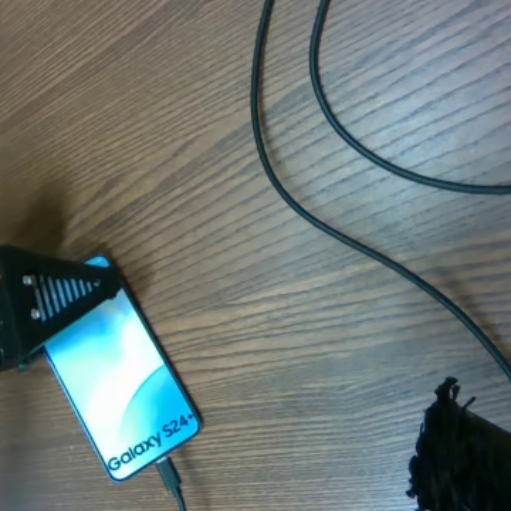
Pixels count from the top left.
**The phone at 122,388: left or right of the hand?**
Left.

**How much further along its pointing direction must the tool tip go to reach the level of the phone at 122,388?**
Around 8.3 in.

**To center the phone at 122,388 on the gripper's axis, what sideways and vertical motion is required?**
Left: 2.5 in, then down: 6.9 in.

